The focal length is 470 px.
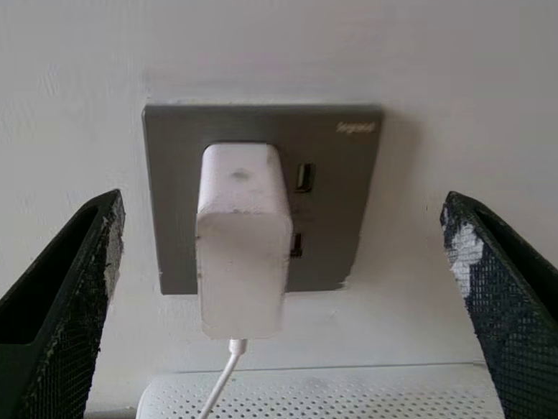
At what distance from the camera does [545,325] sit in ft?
0.277

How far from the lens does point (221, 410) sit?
0.770ft

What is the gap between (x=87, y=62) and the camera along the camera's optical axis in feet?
0.515

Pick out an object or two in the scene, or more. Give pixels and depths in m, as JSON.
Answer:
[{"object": "adapter", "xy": [244, 248], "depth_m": 0.139}, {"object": "wall socket", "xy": [350, 176], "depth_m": 0.182}]

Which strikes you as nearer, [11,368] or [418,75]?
[11,368]

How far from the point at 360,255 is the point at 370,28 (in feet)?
0.325

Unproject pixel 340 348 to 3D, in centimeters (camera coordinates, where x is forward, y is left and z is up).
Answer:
(24.7, -3.1, -7.3)

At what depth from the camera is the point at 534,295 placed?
3.58 inches

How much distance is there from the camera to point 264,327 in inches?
6.26

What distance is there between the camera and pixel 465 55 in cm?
16.9

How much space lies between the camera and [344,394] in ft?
0.789

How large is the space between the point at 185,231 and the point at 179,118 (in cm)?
4.8

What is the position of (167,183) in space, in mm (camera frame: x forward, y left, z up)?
(176, 43, 10)

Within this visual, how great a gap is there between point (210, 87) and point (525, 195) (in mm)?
139

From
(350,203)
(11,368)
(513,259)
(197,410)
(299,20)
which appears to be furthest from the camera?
(197,410)

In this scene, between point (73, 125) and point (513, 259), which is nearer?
point (513, 259)

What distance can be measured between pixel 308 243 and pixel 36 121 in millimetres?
117

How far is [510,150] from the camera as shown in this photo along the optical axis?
19.2cm
